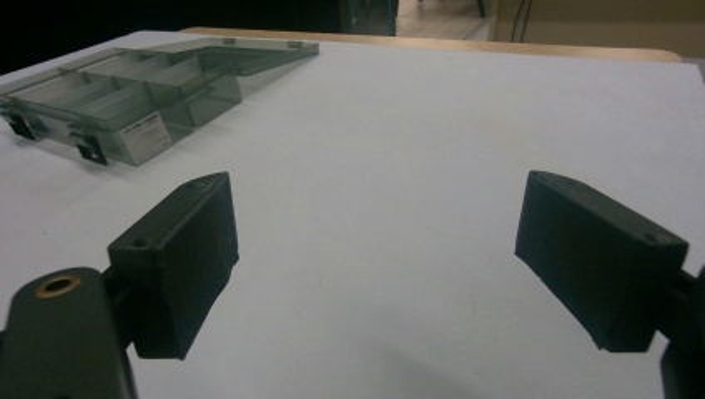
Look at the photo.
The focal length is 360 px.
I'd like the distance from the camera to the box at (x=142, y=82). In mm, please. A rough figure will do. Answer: 314
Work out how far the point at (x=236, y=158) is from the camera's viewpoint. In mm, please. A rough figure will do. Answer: 275
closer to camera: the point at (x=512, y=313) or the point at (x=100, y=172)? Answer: point at (x=512, y=313)
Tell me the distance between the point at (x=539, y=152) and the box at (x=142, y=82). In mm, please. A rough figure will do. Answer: 324
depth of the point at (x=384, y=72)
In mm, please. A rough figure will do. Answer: 377
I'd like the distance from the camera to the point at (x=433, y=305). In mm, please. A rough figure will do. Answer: 157
